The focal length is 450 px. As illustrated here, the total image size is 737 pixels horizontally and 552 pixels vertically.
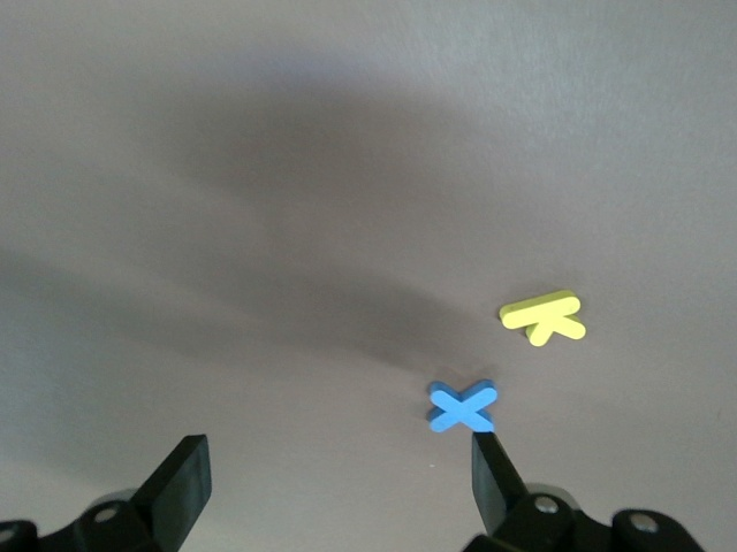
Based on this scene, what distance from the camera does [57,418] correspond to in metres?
0.245

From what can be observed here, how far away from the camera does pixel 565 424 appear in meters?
0.222

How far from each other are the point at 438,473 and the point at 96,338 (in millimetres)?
191

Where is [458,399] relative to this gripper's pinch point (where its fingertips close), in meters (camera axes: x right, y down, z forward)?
(0.053, -0.001, 0.050)

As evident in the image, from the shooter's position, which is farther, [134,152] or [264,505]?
[264,505]

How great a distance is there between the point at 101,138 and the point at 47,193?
39 millimetres

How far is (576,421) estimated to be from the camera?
22.1 centimetres

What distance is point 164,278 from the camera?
0.208 m

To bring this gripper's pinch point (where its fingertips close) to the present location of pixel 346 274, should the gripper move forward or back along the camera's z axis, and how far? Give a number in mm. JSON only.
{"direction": "forward", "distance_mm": 37}

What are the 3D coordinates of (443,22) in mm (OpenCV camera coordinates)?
(26, -92, 160)

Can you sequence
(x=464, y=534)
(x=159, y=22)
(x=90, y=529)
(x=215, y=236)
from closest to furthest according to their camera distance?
(x=90, y=529) < (x=159, y=22) < (x=215, y=236) < (x=464, y=534)

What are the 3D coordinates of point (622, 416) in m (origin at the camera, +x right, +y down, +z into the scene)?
(0.124, 0.069, 0.218)

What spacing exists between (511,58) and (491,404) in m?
0.155

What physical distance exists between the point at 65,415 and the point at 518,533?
252 mm

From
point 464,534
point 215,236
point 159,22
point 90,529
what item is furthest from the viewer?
point 464,534

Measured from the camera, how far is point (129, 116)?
181mm

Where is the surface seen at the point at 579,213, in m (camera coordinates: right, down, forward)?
(0.086, -0.027, 0.182)

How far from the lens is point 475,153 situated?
0.176 meters

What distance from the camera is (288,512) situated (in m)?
0.259

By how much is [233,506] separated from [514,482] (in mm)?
204

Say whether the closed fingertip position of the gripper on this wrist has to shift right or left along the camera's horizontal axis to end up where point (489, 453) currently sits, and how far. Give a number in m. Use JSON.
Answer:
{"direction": "right", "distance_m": 0.046}

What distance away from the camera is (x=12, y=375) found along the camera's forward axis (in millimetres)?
234

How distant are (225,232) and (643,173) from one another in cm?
17.5

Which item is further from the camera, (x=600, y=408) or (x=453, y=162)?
(x=600, y=408)

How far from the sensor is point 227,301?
210 millimetres

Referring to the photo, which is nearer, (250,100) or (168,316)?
(250,100)

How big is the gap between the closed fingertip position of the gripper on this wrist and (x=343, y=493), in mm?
108
